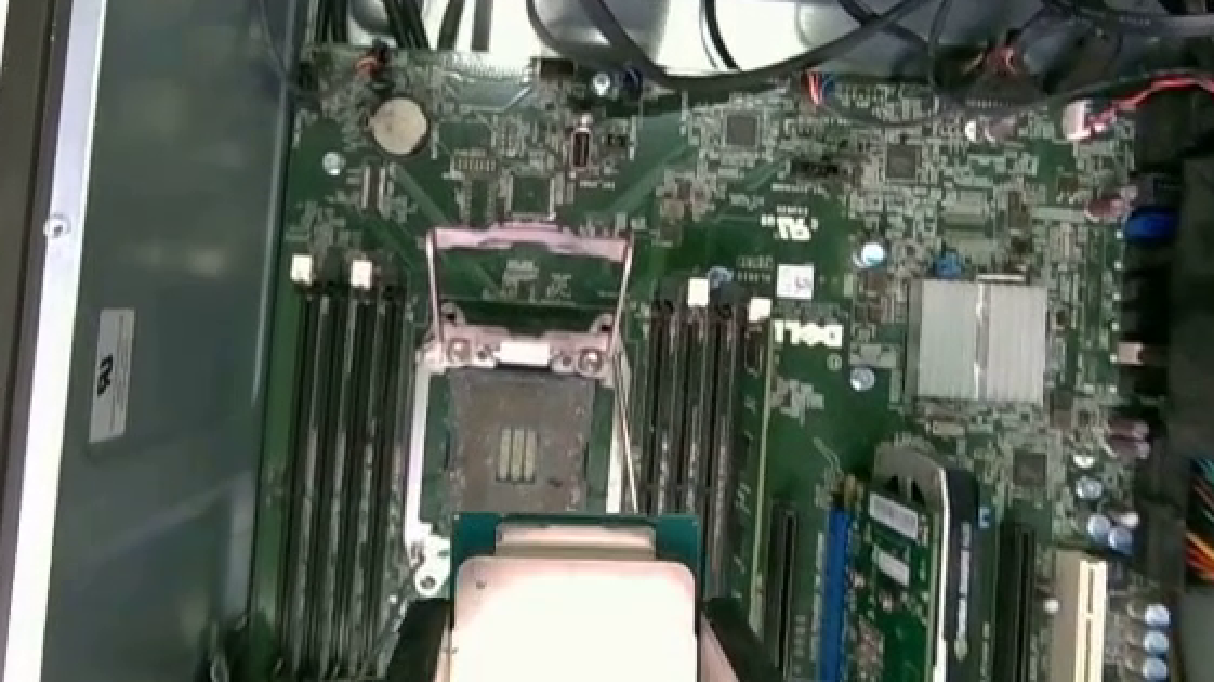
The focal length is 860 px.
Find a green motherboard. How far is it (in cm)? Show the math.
Position in the image: (550, 306)
Endpoints: (272, 356), (1101, 438)
Apparent size = √((1101 - 272)² + (438 - 356)²) = 833 px
Real size ≈ 29.8 cm
Depth = focal length × real size / apparent size = 860 × 29.8 / 833 = 30.8 cm
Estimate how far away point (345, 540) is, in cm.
30.3
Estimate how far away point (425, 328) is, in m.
0.31
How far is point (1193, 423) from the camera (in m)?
0.27
